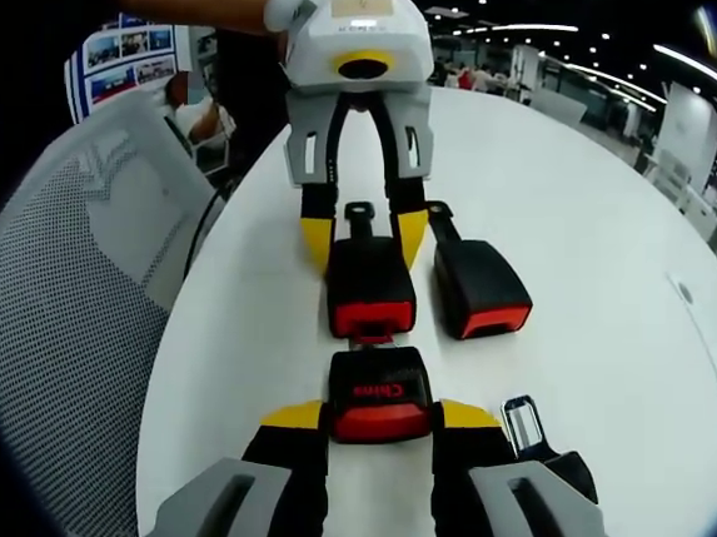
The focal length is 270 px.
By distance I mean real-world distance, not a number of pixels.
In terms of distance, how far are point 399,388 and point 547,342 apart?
0.121 metres

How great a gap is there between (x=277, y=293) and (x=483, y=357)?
0.151 meters

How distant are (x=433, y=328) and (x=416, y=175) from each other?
0.103 meters

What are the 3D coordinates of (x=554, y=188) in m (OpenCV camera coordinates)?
(0.299, -0.126, 0.313)

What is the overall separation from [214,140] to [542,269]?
1649 mm

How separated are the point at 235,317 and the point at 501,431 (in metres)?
0.178

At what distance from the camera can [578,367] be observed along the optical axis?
0.129 metres

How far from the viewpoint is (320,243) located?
17.9 cm

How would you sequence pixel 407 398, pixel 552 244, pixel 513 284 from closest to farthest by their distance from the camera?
pixel 407 398 < pixel 513 284 < pixel 552 244

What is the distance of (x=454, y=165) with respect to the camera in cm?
34.9

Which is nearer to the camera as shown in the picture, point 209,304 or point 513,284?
point 513,284

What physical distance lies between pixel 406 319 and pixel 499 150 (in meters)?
0.432

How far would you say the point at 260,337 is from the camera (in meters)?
0.166

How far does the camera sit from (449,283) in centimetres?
16.0

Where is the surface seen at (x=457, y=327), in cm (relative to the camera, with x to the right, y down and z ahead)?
(6.0, 3.6, 15.0)

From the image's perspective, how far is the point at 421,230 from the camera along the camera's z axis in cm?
18.4

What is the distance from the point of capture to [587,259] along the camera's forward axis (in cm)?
20.3

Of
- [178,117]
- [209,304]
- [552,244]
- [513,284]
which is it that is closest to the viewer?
[513,284]

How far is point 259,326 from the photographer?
173 mm

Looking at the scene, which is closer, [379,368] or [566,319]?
[379,368]

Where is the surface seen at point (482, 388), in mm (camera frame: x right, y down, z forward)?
(72, 71, 133)

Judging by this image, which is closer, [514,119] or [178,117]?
[514,119]

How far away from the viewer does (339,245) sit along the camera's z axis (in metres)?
0.186
